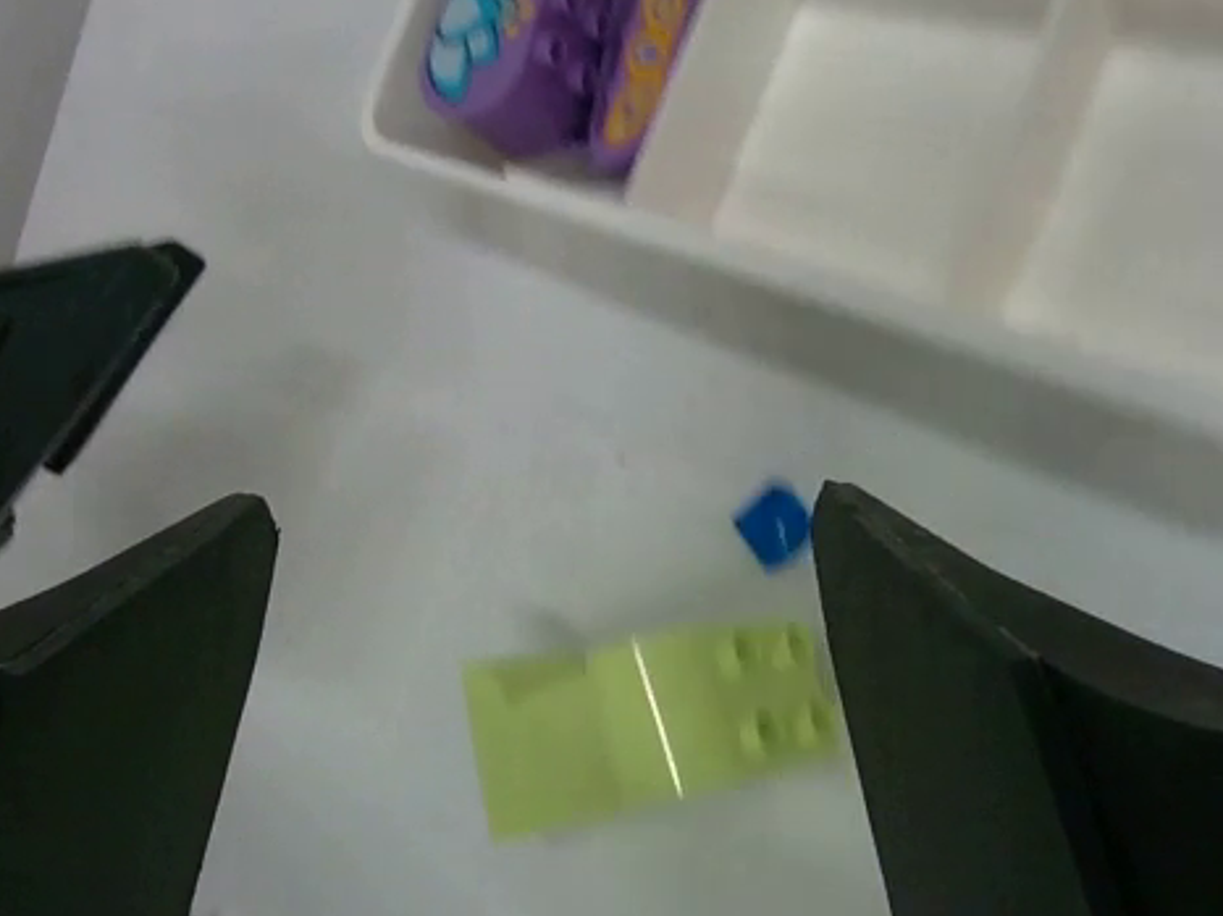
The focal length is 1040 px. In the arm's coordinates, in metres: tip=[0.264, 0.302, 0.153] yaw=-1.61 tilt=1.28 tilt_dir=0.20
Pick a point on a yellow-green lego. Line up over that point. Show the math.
Yellow-green lego: pixel (652, 725)
Where the gripper would land: (892, 590)
Gap right in the picture ~ -0.030 m
Gap up in the picture ~ -0.029 m
Picture right, in the arm's axes = (cos(yaw), sin(yaw)) = (cos(-1.61), sin(-1.61)) = (-0.039, -0.999)
Picture up, in the arm's axes = (-sin(yaw), cos(yaw)) = (0.999, -0.039)
Move = gap right * picture right + gap up * picture up = -0.030 * (-0.039, -0.999) + (-0.029) * (0.999, -0.039) = (-0.028, 0.031) m
New position = tip + move = (0.264, 0.302) + (-0.028, 0.031) = (0.236, 0.333) m
Length of the move = sqrt((-0.028)**2 + 0.031**2) = 0.042 m
Lined up before moving (within 0.02 m)? 0.042 >= 0.02, so no
